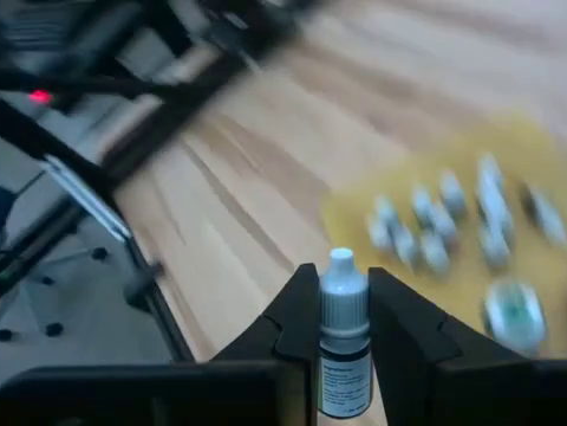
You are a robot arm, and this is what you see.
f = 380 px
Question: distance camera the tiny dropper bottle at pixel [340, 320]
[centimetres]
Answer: 9.6 cm or so.

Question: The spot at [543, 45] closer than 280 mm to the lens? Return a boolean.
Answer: false

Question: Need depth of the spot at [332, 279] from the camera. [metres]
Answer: The spot at [332, 279] sits about 0.098 m away.

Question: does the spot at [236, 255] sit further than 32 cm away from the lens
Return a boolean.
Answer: true

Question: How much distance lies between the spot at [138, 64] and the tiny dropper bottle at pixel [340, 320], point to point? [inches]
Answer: Best guess: 38.5 in.

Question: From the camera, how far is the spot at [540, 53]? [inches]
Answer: Maybe 15.6 in.

